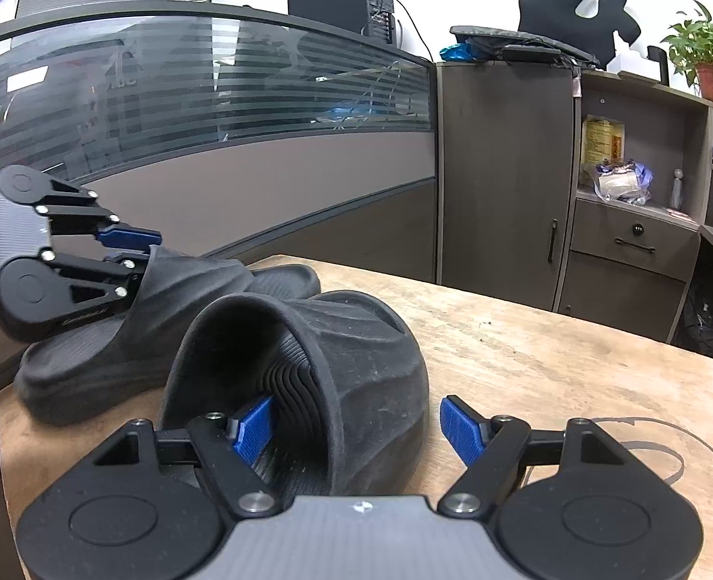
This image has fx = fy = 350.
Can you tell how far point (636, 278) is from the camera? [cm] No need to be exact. approx. 77 centimetres
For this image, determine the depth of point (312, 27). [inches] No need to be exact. approx. 20 inches
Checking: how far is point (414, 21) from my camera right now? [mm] approx. 1109 millimetres
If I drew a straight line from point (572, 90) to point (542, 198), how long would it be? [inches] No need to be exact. approx. 13 inches
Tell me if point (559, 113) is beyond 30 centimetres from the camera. yep
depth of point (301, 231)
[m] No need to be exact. approx. 0.60 metres
